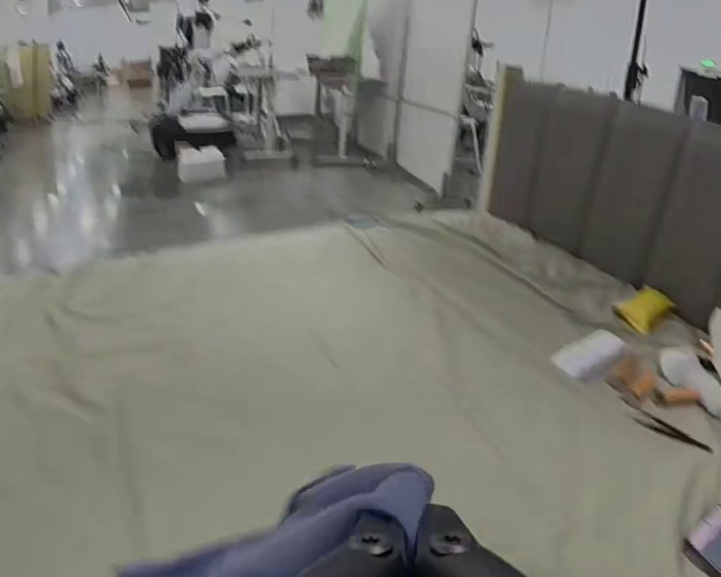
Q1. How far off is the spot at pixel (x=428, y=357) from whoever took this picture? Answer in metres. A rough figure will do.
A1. Close to 0.56 metres.

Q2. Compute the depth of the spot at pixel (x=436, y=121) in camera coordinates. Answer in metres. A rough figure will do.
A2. I'd estimate 2.79 metres.

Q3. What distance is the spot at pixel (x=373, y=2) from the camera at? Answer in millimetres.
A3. About 3502 millimetres from the camera.

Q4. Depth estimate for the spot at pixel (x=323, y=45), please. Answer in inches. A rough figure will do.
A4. Maybe 153 inches.

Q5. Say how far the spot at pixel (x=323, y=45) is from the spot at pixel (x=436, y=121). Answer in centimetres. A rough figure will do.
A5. About 178 centimetres.

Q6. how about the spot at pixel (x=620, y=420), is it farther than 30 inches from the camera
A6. no

